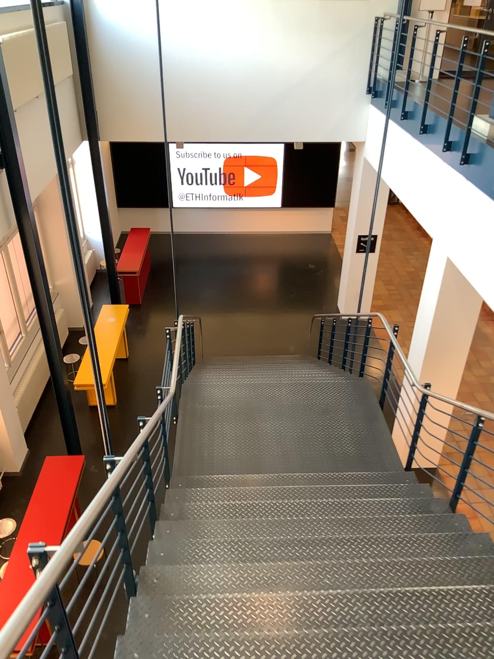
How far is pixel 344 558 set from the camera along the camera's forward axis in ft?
10.4

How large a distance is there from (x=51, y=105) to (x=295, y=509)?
3.11 meters

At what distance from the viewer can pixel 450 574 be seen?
3.00 meters

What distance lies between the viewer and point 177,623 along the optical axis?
2.58 meters

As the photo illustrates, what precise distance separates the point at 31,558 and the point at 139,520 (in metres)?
1.89

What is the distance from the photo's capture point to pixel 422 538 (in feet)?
11.4

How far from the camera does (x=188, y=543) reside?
3375 mm

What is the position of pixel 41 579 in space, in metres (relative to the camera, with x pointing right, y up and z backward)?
(-0.48, -0.60, -1.27)

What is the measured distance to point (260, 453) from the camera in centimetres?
497

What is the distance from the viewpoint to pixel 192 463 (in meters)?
4.98

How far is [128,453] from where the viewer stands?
8.18ft

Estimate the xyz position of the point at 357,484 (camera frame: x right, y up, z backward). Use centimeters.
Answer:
(92, -133, -451)

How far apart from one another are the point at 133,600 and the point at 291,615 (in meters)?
0.78

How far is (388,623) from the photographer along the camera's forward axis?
253 centimetres

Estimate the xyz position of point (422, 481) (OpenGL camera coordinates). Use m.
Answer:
(1.49, -1.35, -4.64)
